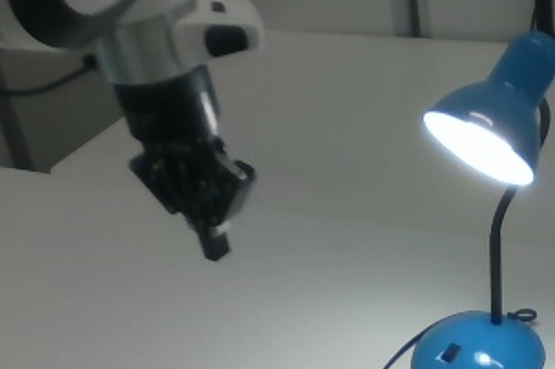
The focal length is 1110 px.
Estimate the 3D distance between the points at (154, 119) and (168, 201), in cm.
10.5
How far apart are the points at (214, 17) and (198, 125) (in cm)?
8.7
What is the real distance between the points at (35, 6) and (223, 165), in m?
0.21
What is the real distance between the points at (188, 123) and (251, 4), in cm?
10.5
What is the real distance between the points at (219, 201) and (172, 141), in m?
0.07
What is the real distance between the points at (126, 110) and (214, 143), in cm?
7.3
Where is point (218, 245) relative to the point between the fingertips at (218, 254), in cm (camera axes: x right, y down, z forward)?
0.3, -0.7, -2.0
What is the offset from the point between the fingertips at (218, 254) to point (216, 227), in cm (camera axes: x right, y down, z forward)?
0.3, -2.3, -2.7
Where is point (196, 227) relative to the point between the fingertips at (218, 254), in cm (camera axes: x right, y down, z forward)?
-1.5, -2.3, -2.4
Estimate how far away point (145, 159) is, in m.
0.94
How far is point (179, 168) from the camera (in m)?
0.90
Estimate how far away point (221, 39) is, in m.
0.84
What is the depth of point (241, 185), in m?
0.90
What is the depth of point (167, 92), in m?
0.85
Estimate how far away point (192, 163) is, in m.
0.90
